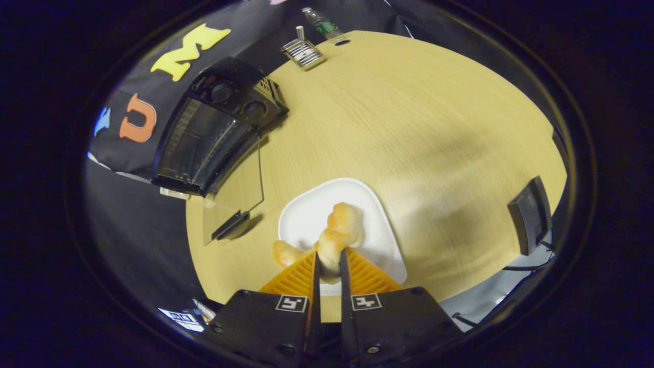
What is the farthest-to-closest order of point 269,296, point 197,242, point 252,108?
point 197,242
point 252,108
point 269,296

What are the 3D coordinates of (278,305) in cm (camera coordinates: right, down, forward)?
(-2.5, 6.6, 5.6)

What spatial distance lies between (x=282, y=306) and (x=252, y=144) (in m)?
0.307

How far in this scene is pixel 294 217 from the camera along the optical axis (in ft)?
0.664

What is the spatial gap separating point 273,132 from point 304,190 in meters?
0.164

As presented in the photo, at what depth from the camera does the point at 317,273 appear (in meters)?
0.101

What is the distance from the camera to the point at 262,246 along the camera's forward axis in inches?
8.92

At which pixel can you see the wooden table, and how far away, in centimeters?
(409, 128), 15.9 centimeters

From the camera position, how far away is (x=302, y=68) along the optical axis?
301 mm

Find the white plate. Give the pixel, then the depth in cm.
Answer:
(375, 214), 15.2 cm

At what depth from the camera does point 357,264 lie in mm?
112

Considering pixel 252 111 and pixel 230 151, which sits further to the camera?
pixel 230 151

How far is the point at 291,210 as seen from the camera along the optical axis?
0.681 feet

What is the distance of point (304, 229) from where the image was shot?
190mm

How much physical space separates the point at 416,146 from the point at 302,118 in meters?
0.189

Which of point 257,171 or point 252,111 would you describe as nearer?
point 252,111

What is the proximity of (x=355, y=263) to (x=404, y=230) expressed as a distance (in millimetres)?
61

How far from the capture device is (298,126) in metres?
0.252

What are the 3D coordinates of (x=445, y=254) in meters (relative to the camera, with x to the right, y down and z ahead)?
(0.109, 0.072, 0.111)

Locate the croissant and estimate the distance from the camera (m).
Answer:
(334, 237), 0.129 m
